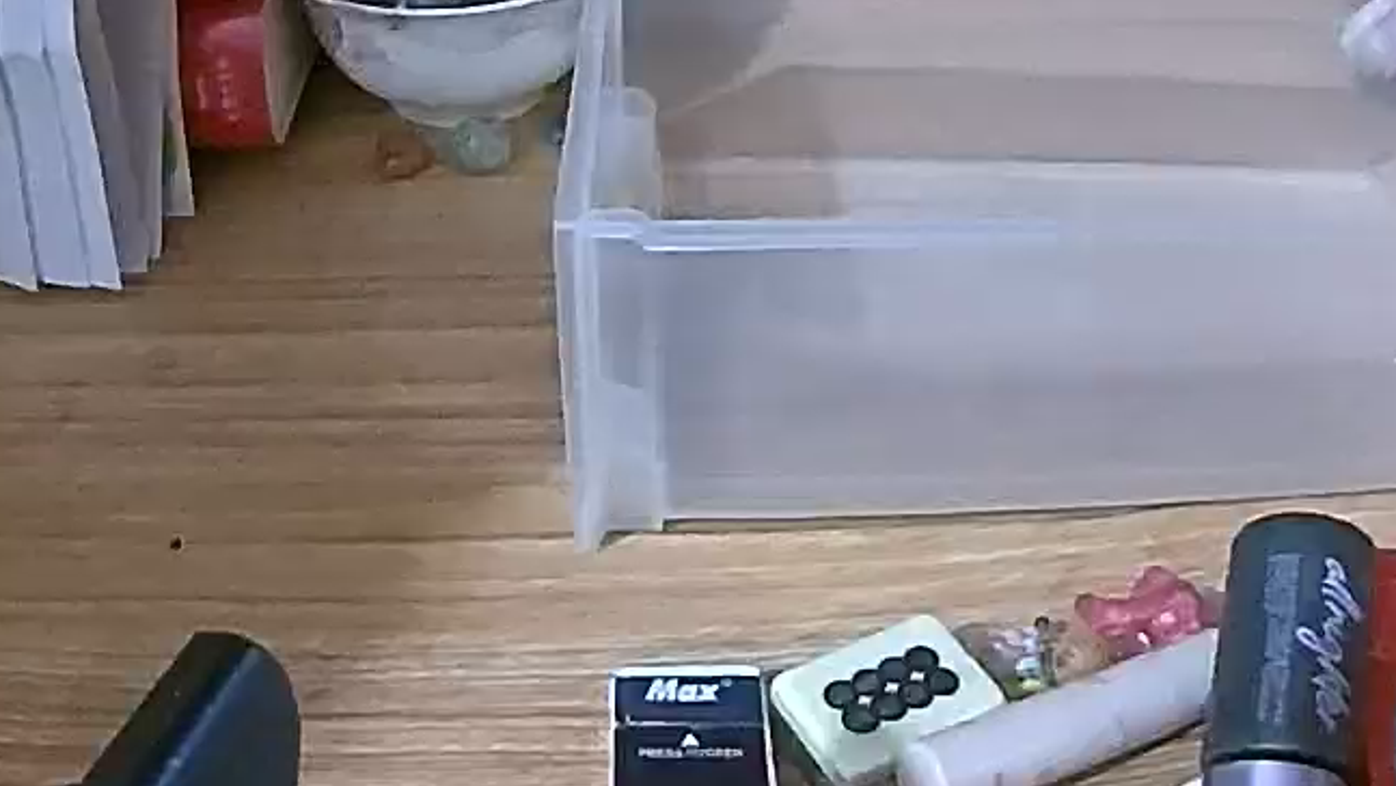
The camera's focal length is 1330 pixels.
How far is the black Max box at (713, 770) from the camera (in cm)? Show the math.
True size ≈ 2.7 cm
Edges: (613, 770), (771, 770)
Apparent size = 771 - 613 = 158 px
Depth = focal length · true size / apparent size = 1330 · 2.7 / 158 = 22.7 cm
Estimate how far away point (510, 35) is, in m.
0.36
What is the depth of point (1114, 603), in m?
0.26
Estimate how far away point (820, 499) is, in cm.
27.0
